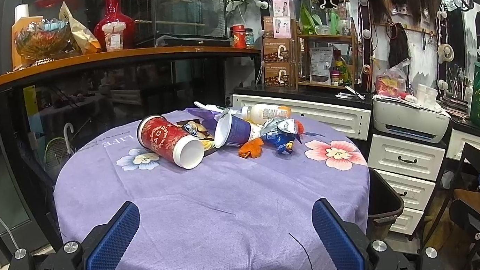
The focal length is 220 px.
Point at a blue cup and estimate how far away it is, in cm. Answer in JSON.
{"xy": [232, 129], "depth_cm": 45.1}
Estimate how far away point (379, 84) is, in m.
0.81
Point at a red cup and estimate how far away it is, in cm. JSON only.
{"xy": [169, 142], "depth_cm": 40.0}
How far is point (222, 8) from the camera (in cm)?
135.2
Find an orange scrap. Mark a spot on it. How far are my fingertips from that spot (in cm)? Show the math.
Where the fingertips would meet: pixel (225, 196), depth ≈ 13.1 cm
Orange scrap: pixel (251, 147), depth ≈ 45.2 cm
Ahead = object depth - fingertip depth = 45.2 - 13.1 = 32.1 cm
Right of the fingertips ≈ 5.4 cm
Down from the fingertips ≈ -1.9 cm
Straight-line distance = sqrt(ahead^2 + right^2 + down^2) = sqrt(32.1^2 + 5.4^2 + (-1.9)^2) = 32.6 cm
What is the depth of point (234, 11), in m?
1.48
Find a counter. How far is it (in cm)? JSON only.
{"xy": [211, 203], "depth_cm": 30.2}
